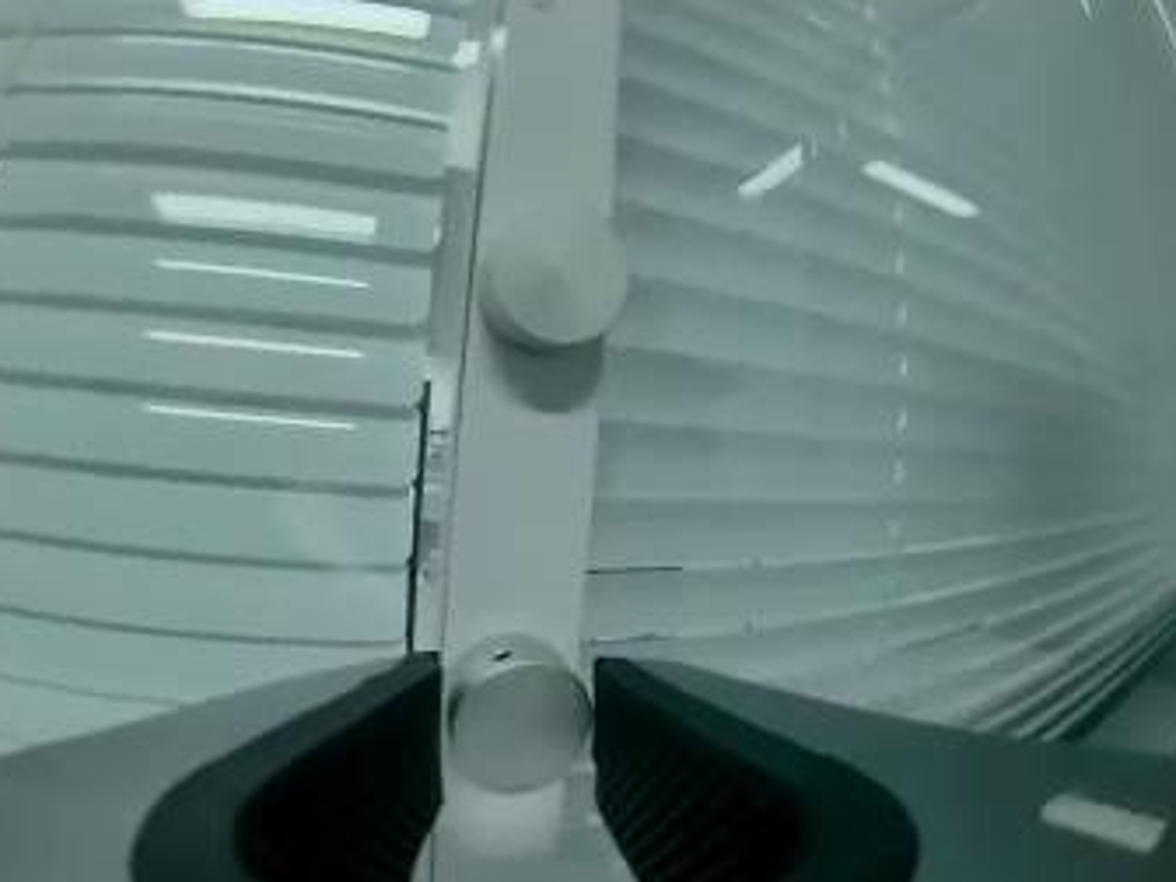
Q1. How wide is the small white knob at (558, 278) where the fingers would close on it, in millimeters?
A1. Maybe 29mm.

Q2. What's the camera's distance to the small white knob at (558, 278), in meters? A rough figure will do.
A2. Somewhere near 0.11m.

